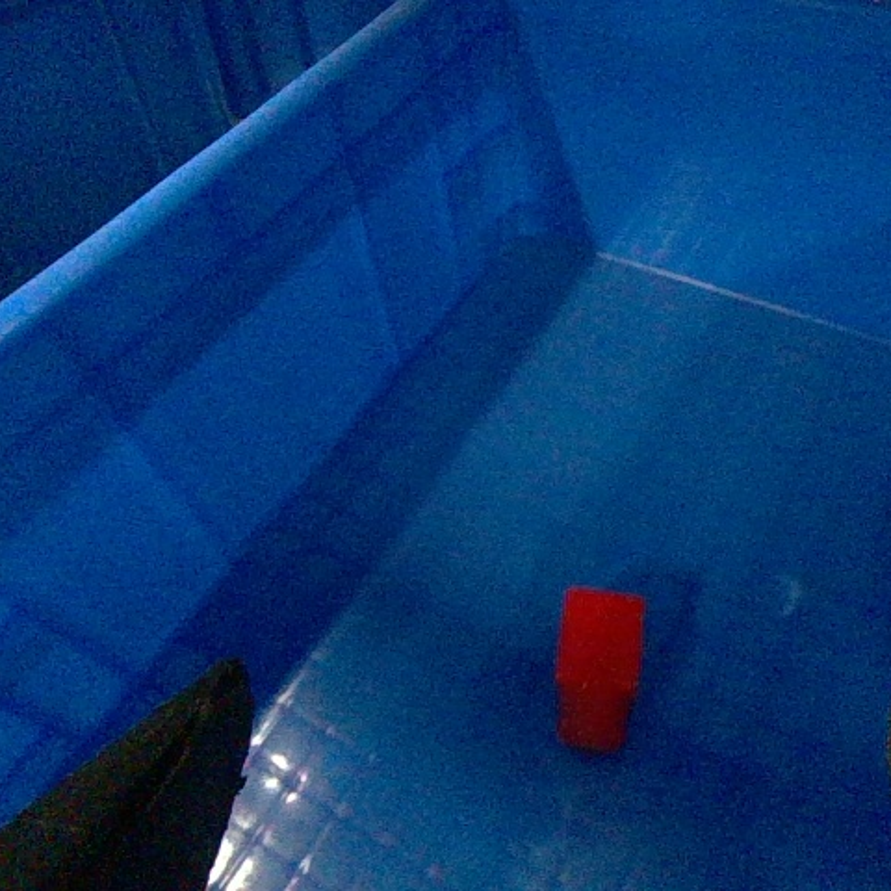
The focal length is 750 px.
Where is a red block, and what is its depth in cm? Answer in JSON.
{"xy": [598, 663], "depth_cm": 24.7}
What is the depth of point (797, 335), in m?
0.417
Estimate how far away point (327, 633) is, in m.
0.328
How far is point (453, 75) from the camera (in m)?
0.362
